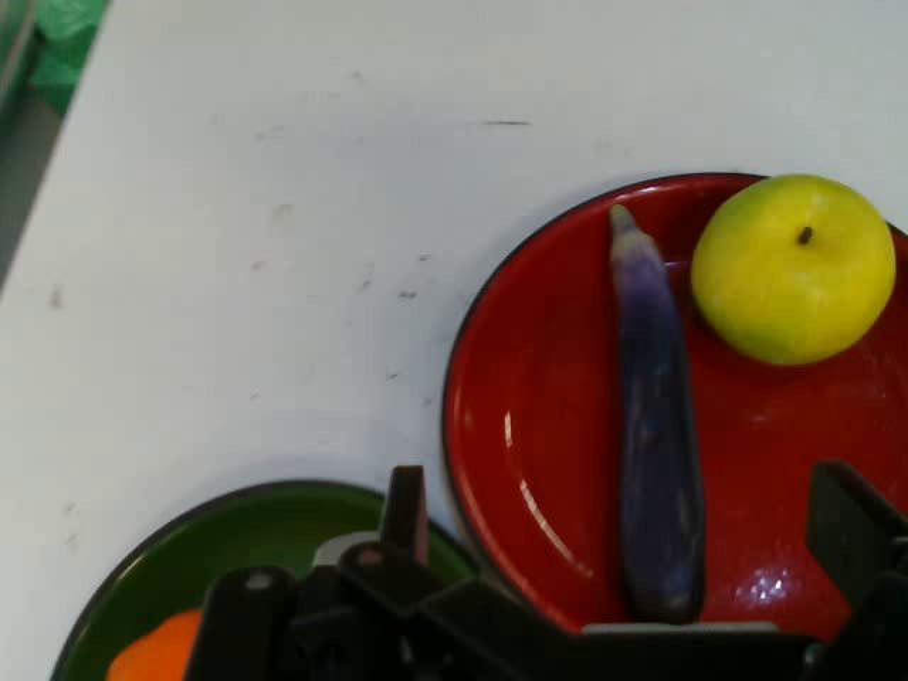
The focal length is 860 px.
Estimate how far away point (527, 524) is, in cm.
40.1
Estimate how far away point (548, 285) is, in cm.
44.2
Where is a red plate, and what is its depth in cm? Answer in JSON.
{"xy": [531, 390], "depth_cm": 43.5}
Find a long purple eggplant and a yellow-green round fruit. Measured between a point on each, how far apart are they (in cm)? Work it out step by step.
Long purple eggplant: at (663, 525), depth ~ 35.9 cm
Yellow-green round fruit: at (792, 273), depth ~ 36.3 cm
Gap in the image plane ~ 11.9 cm
Depth gap = 36.3 - 35.9 = 0.4 cm
Straight-line distance = sqrt(gap in the image plane**2 + depth gap**2) = sqrt(11.9**2 + 0.4**2) = 11.9 cm
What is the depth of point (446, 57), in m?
0.546
